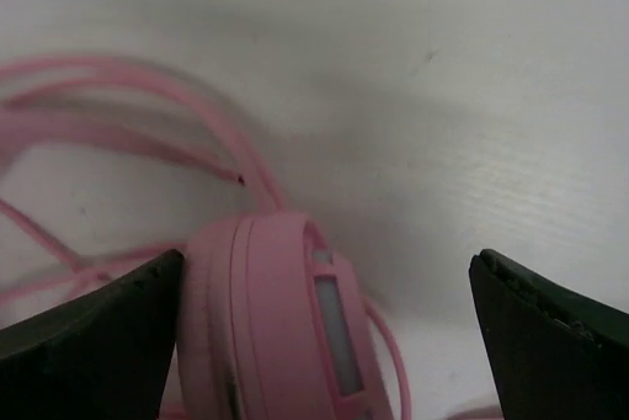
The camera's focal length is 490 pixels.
<question>how far sideways is the pink over-ear headphones from the tool tip</question>
<answer>0.4 in left</answer>
